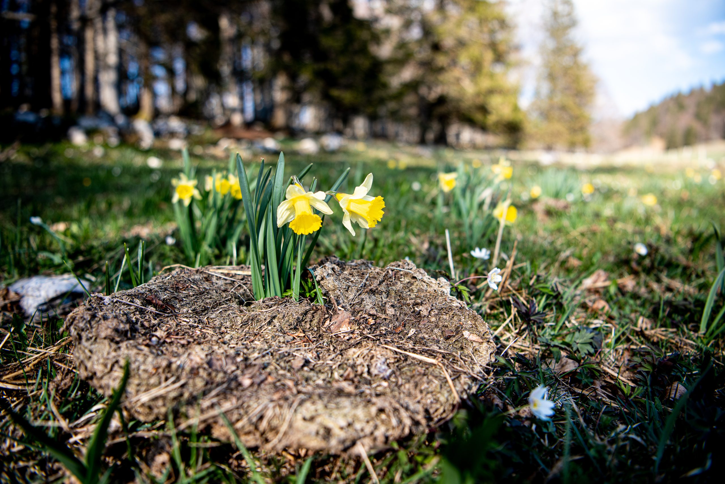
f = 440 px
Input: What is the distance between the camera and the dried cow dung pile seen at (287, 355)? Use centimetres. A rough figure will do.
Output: 33 centimetres
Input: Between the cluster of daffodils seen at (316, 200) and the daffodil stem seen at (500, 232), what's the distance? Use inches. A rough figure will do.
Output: 9 inches
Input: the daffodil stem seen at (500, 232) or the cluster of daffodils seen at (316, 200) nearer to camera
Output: the cluster of daffodils
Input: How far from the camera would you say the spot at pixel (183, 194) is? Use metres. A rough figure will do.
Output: 0.50 metres
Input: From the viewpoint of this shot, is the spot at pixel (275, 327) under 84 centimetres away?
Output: yes
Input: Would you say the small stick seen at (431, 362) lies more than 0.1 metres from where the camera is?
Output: yes
